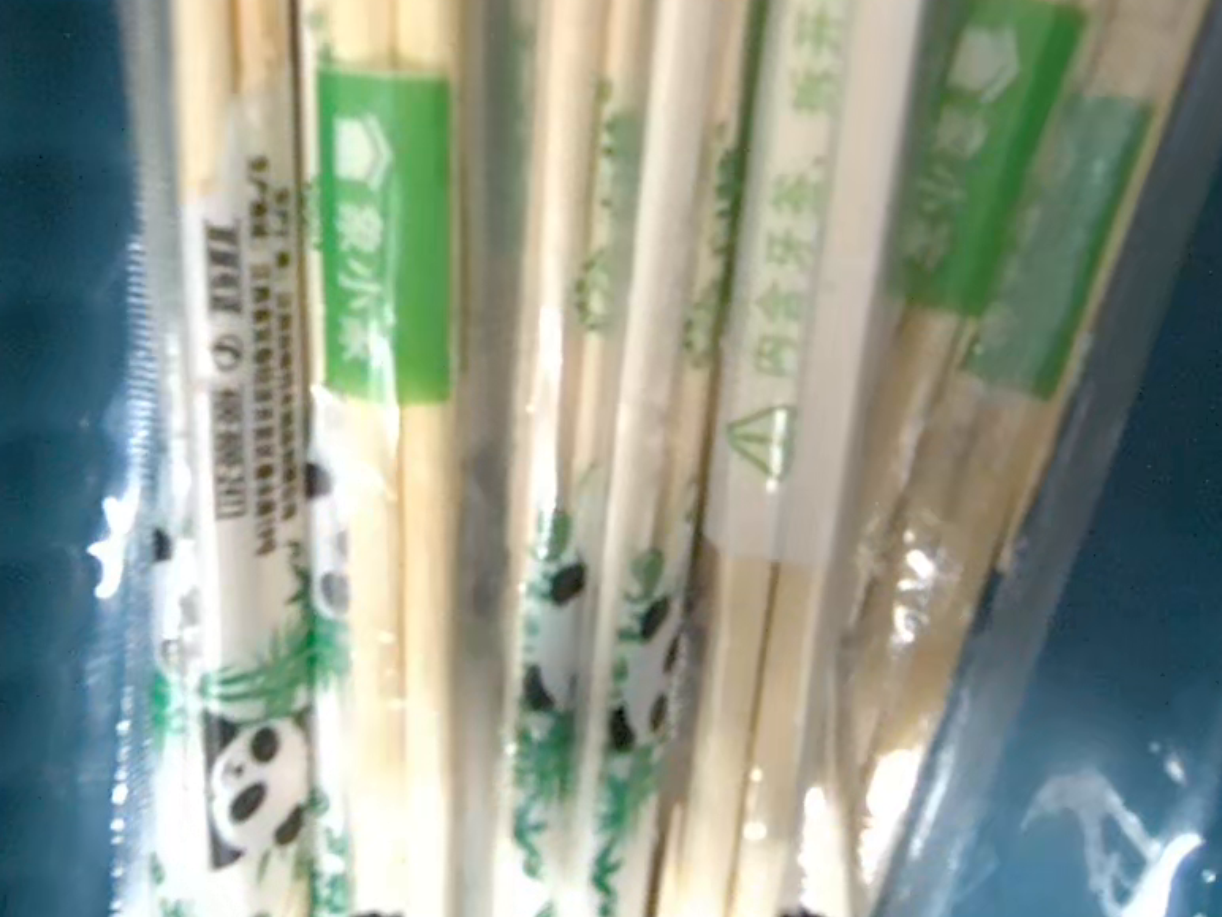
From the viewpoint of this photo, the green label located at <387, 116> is 0.089 m away.
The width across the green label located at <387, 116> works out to 0.012 m.
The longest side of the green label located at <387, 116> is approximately 0.027 m.
